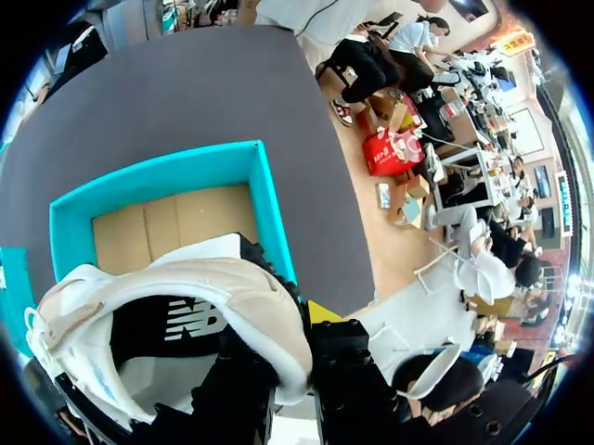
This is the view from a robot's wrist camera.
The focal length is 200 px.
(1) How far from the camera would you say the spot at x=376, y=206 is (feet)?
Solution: 4.6 feet
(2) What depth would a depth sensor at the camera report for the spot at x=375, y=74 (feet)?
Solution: 3.1 feet
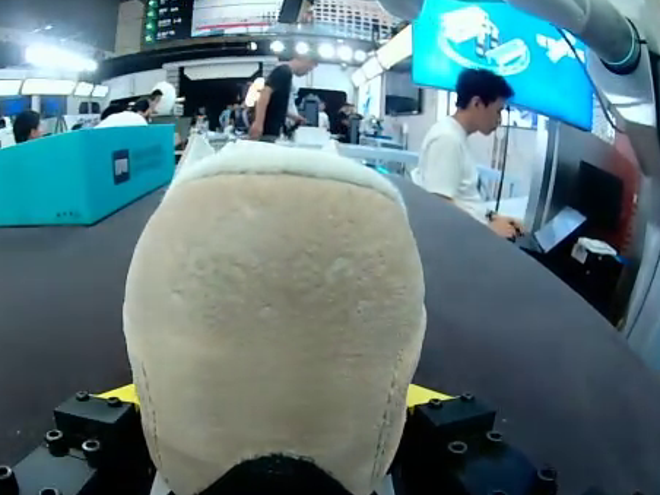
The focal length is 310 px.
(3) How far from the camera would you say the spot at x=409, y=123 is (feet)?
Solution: 16.7 feet
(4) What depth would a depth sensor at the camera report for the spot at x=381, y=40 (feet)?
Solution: 16.5 feet
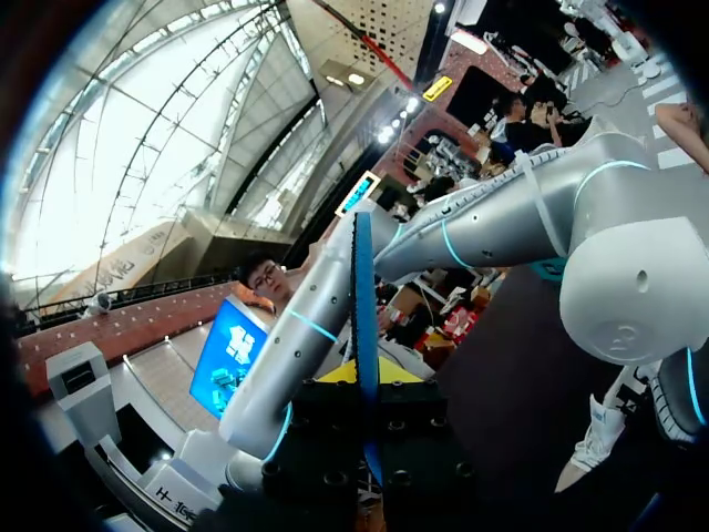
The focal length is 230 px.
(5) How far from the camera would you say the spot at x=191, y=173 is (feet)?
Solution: 11.0 feet
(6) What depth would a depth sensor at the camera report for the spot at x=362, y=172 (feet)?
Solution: 22.1 feet
